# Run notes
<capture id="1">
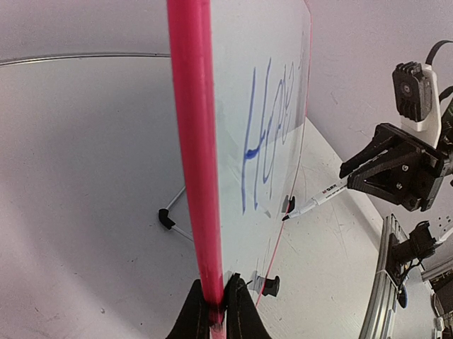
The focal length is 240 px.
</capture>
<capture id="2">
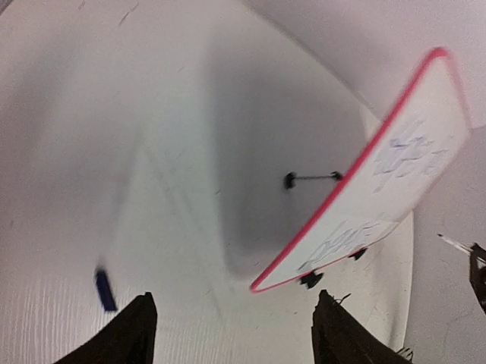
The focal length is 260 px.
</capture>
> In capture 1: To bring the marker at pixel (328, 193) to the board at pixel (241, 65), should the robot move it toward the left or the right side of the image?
Left.
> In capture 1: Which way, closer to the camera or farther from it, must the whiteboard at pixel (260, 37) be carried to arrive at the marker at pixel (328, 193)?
Farther.
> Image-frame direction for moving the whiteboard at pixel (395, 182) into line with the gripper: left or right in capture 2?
Left.
